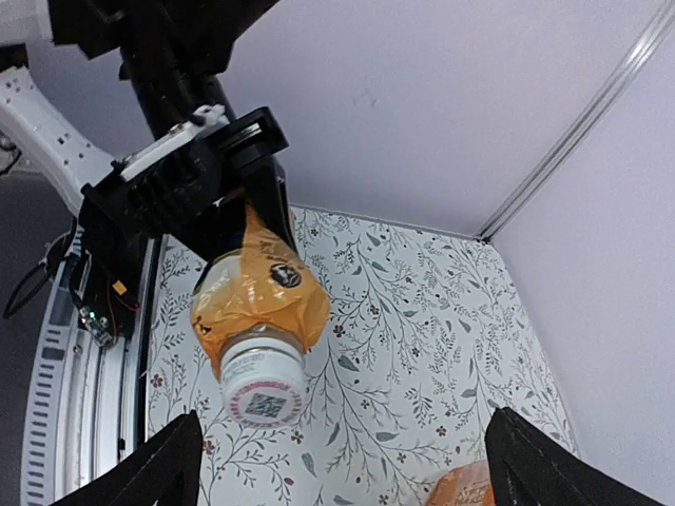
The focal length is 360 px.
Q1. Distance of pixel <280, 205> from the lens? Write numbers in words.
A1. Twenty centimetres.

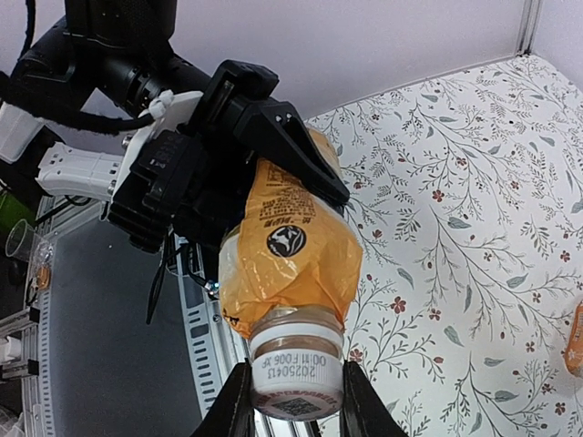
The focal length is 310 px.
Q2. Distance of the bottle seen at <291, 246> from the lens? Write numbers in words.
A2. Ten centimetres.

